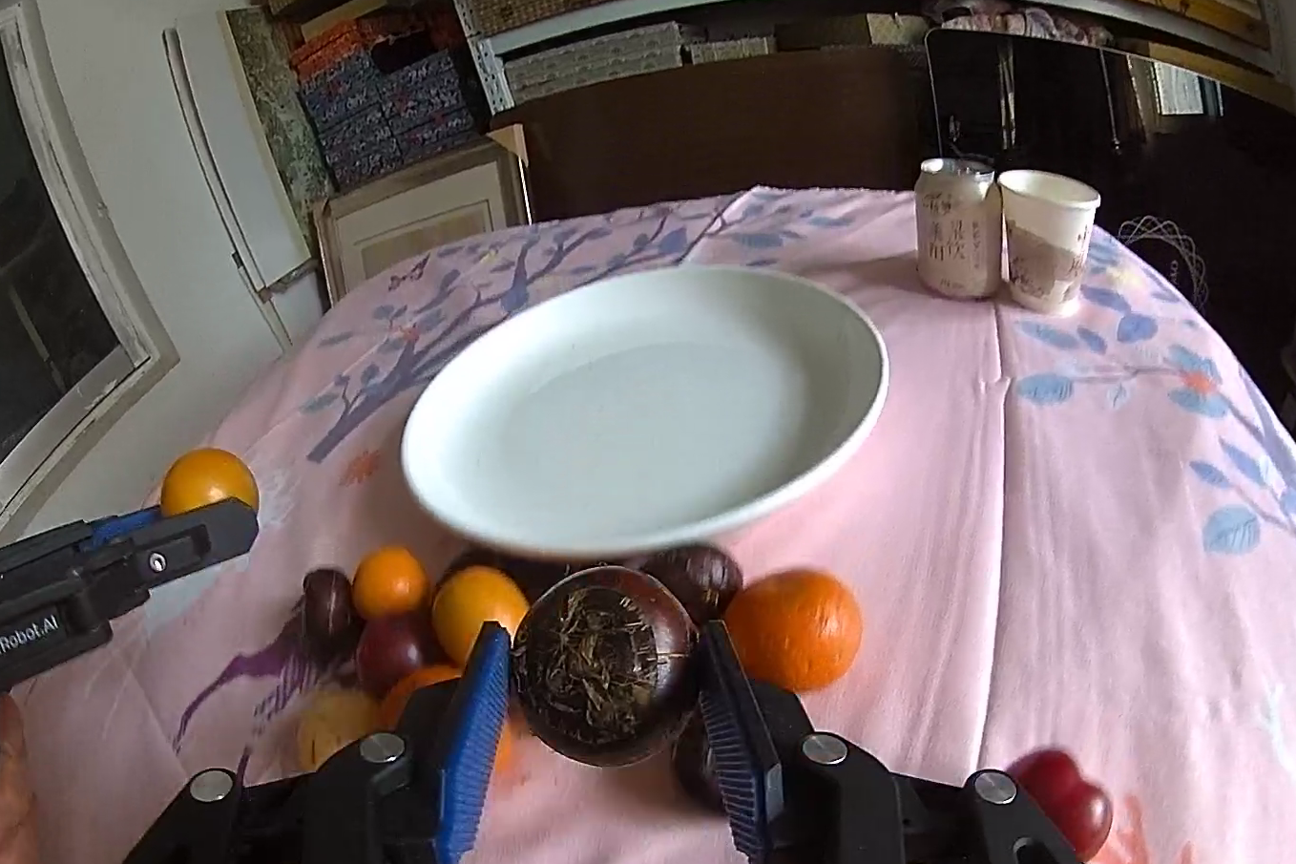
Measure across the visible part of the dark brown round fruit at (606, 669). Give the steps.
Real span: about 4.1 cm
Edges: (606, 565), (606, 767)
Span in the image = 767 - 565 = 202 px
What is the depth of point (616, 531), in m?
0.253
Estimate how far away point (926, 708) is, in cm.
16.3
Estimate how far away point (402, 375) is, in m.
0.449
